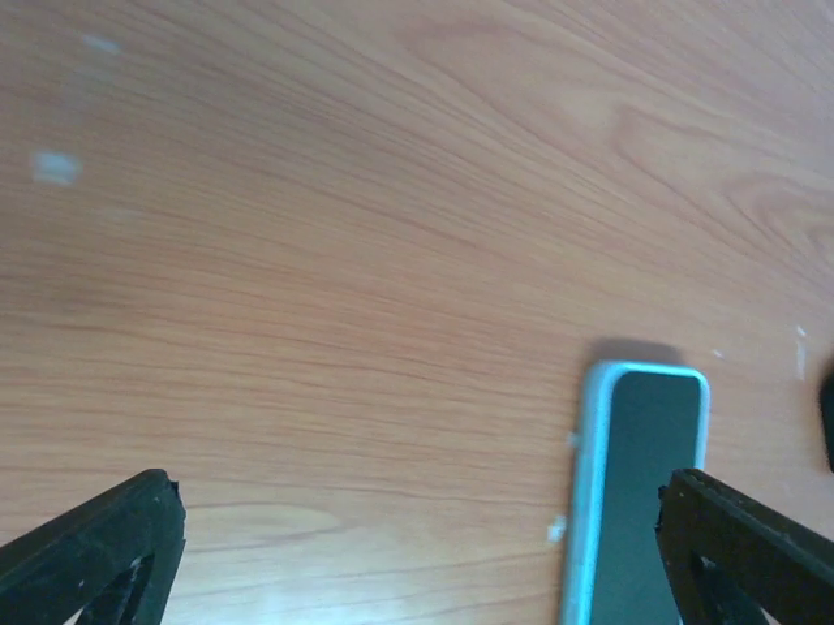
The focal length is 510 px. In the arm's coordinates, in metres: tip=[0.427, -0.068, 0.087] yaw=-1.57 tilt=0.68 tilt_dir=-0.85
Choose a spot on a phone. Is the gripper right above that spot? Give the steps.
Phone: at (644, 409)
Where the gripper would land: (295, 425)
Offset right in the image ≈ 0.154 m
Offset up in the image ≈ -0.009 m (measured parallel to the ground, though from here the point appears above the landing spot)
Image right, in the arm's axes = (cos(yaw), sin(yaw)) = (cos(-1.57), sin(-1.57)) = (0.001, -1.000)
Image up, in the arm's axes = (-sin(yaw), cos(yaw)) = (1.000, 0.001)
Move = offset right × image right + offset up × image up = 0.154 × (0.001, -1.000) + (-0.009) × (1.000, 0.001) = (-0.009, -0.154) m
Goal = tip + move = (0.427, -0.068) + (-0.009, -0.154) = (0.418, -0.222) m
Distance to move = √((-0.009)² + (-0.154)²) = 0.154 m
Lined up (within 0.02 m)? 0.154 ≥ 0.02, so no
